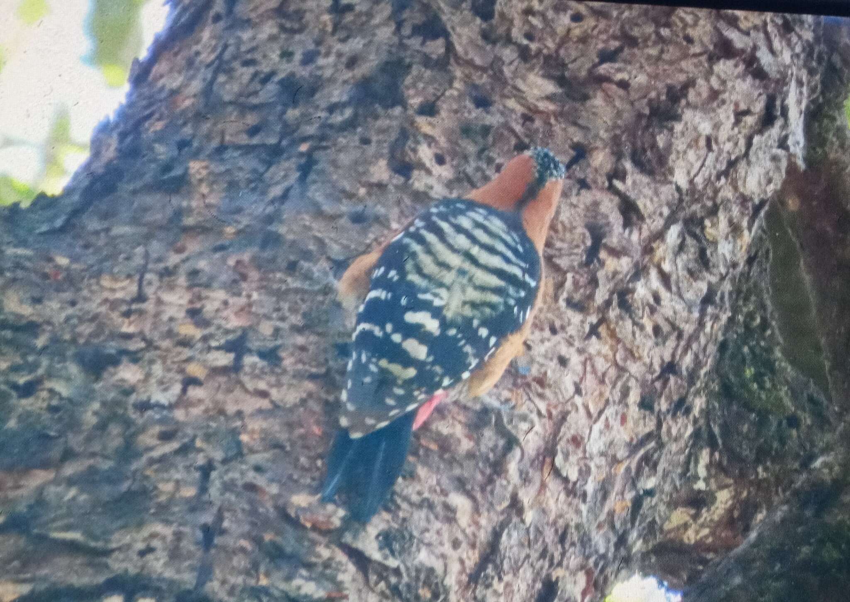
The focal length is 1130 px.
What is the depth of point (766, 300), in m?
0.562
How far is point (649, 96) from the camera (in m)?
0.524
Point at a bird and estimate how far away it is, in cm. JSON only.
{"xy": [438, 317], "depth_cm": 45.7}
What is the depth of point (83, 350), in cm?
44.8
